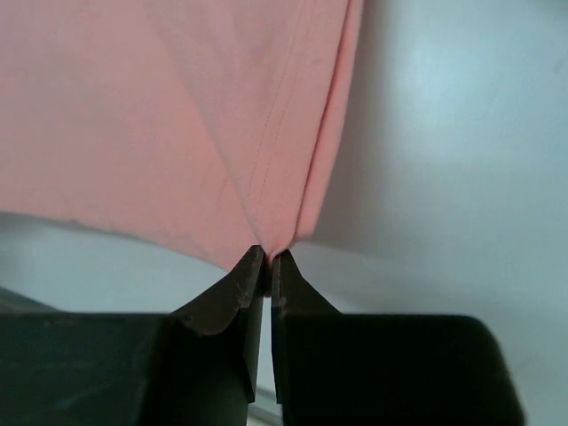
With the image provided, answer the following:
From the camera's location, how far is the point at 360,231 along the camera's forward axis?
28.9cm

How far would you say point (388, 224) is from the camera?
0.281m

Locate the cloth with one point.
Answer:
[177,115]

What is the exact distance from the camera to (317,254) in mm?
304

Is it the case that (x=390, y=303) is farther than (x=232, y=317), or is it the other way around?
(x=390, y=303)

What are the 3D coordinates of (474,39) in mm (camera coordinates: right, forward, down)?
(138, 250, -130)

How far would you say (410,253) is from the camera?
276 millimetres

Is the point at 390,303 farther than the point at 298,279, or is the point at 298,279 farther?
the point at 390,303

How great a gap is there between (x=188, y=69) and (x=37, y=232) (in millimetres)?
317

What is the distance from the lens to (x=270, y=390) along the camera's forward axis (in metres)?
0.332

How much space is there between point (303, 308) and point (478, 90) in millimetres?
246

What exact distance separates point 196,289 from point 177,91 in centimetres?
19.0

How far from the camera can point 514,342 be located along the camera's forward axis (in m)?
0.254

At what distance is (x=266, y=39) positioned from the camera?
24.3cm

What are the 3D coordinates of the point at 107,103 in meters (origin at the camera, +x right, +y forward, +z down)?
(-0.160, 0.313, -0.104)

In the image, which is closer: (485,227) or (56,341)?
(56,341)

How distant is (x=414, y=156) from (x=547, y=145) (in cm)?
8.7

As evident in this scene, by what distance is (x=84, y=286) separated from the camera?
0.412 m
